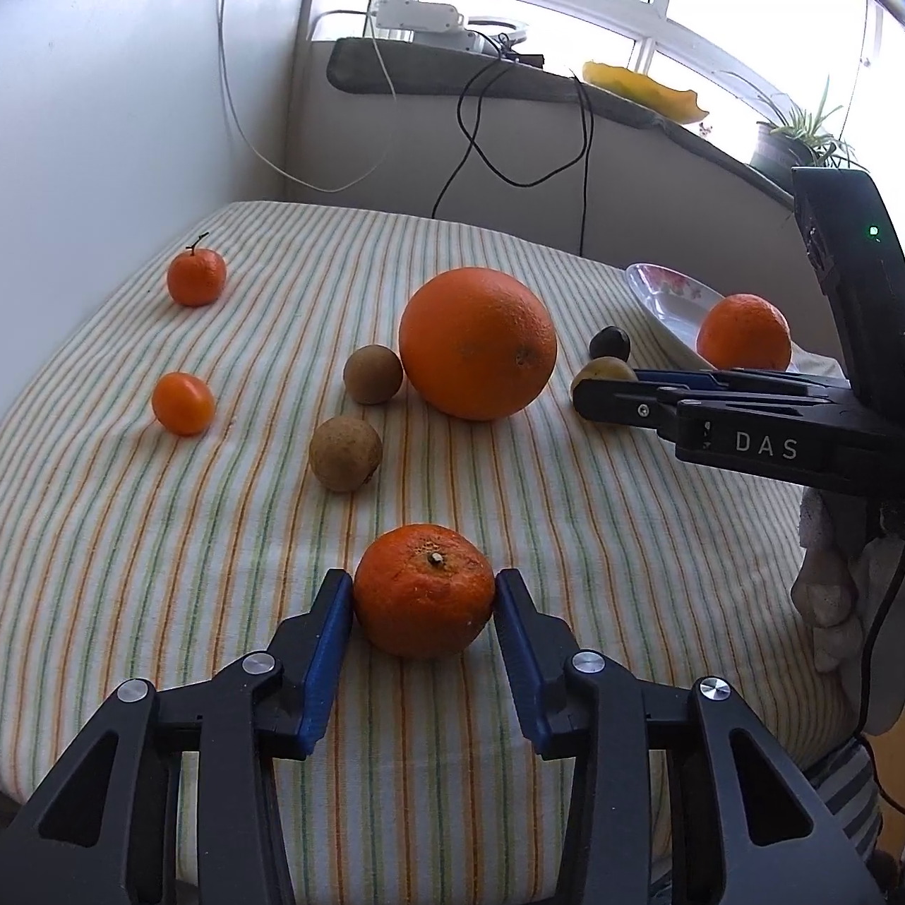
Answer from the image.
Would a 9 cm slot accommodate the mandarin at 424,601 widthwise? Reply YES or NO. YES
From the camera's point of view, which is nearer: the kumquat at 183,404 or the stemmed tangerine at 197,276? the kumquat
how far is the mandarin at 424,601 from the kumquat at 183,404 in real life
Report lengths in cm. 12 cm
